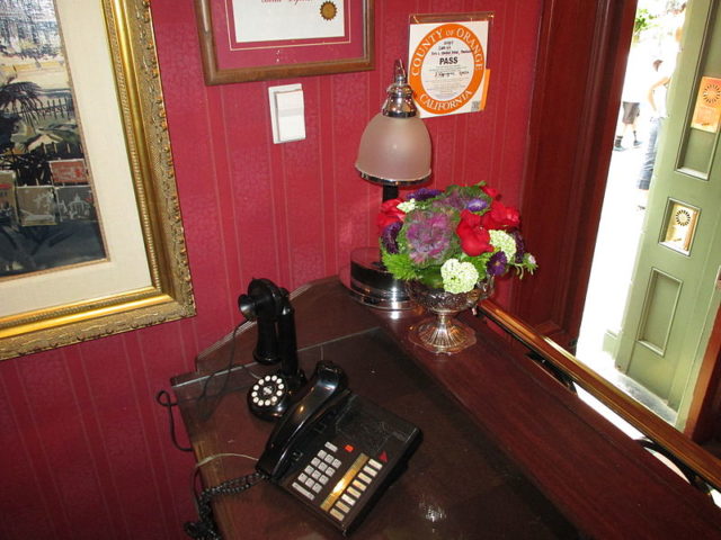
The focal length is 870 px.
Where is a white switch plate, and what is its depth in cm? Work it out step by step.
Pixel: (287, 113)
Opposite edges: (285, 84), (288, 142)
Size in pixels = sqrt((288 - 285)^2 + (142 - 84)^2) = 58 px
Physical size: about 10.6 cm
Distance from the camera = focal length * physical size / size in pixels = 870 * 10.6 / 58 = 159.0 cm
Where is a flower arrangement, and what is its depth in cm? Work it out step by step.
Pixel: (452, 237)
Opposite edges: (380, 233), (523, 242)
Size in pixels = sqrt((523 - 380)^2 + (242 - 233)^2) = 143 px
Physical size: about 23.8 cm
Distance from the camera = focal length * physical size / size in pixels = 870 * 23.8 / 143 = 144.8 cm
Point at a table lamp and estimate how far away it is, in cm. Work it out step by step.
Pixel: (390, 170)
Opposite edges: (374, 305), (401, 62)
Size in pixels = sqrt((401 - 374)^2 + (305 - 62)^2) = 244 px
Physical size: about 43.5 cm
Distance from the camera = focal length * physical size / size in pixels = 870 * 43.5 / 244 = 155.1 cm
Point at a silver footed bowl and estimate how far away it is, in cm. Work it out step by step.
Pixel: (444, 316)
Opposite edges: (417, 344), (488, 278)
Size in pixels = sqrt((488 - 417)^2 + (344 - 278)^2) = 97 px
Physical size: about 17.3 cm
Distance from the camera = focal length * physical size / size in pixels = 870 * 17.3 / 97 = 155.2 cm
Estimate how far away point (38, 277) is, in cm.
149.2
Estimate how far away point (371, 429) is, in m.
1.357
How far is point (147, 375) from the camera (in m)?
1.692
